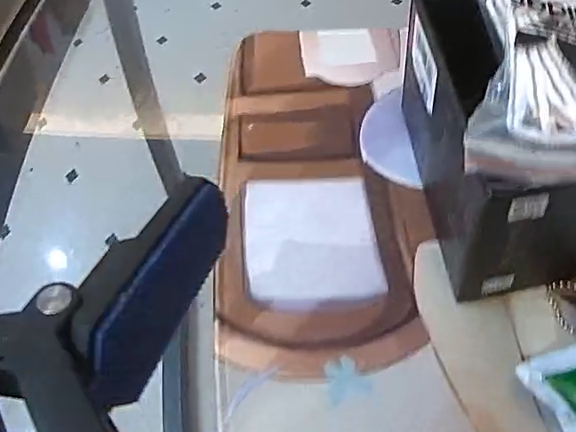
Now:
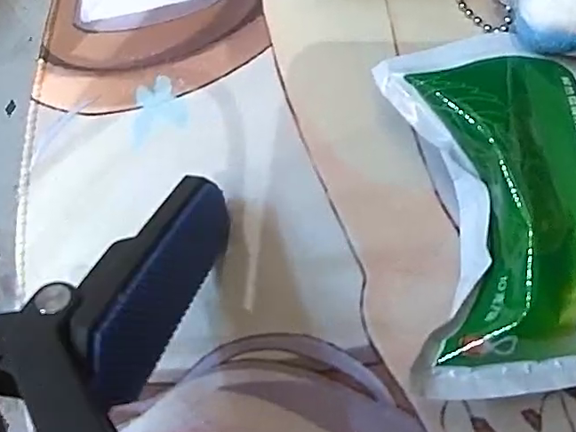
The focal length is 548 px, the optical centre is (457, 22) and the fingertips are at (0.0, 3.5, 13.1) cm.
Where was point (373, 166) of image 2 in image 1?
[511, 424]
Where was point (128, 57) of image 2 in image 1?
[310, 336]
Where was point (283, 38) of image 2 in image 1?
[438, 336]
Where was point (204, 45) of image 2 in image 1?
[376, 335]
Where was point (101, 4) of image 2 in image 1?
[270, 284]
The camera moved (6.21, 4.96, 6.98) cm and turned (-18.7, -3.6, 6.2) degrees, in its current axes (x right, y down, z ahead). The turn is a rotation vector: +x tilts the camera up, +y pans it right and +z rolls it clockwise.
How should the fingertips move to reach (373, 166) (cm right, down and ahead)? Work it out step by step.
In image 1: (511, 424)
Lens distortion: too large to triangulate
Depth by eye ≈ 12.2 cm
Right of the camera = (x - centre x) * depth / focal length = (373 - 457) * 12.2 / 548 = -1.9 cm
Down from the camera = (y - centre y) * depth / focal length = (166 - 22) * 12.2 / 548 = 3.2 cm
From the fingertips = (right, down, depth) - fingertips = (-1.9, 3.2, 12.2) - (0.0, 3.5, 13.1) = (-1.9, -0.3, -0.9) cm
Between the fingers? yes
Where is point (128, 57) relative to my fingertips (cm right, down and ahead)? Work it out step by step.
In image 1: (310, 336)
Lens distortion: too large to triangulate
Depth by eye ≈ 13.8 cm
Right of the camera ≈ -9.5 cm
Down from the camera ≈ 1.0 cm
From the fingertips = (right, down, depth) - fingertips = (-9.5, 1.0, 13.8) - (0.0, 3.5, 13.1) = (-9.5, -2.5, 0.7) cm
Between the fingers? no
